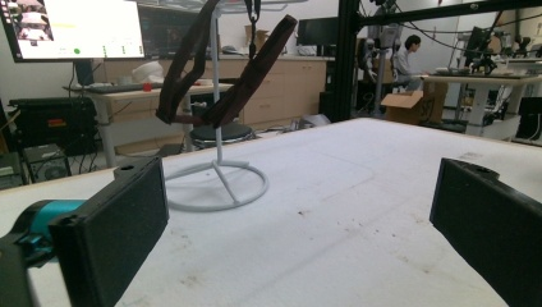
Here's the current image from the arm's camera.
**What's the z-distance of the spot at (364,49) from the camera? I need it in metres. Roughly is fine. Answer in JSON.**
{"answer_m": 3.54}

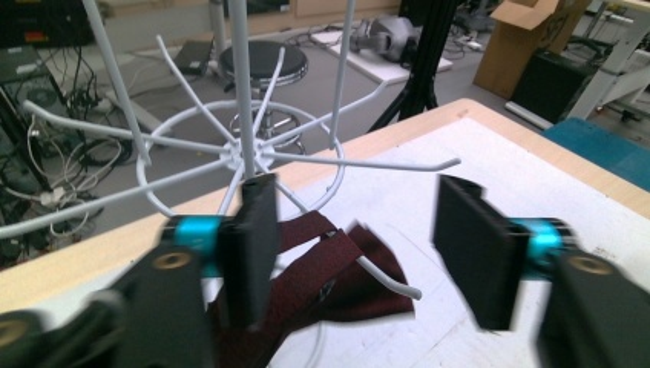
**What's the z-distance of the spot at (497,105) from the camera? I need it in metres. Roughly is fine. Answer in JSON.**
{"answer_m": 2.11}

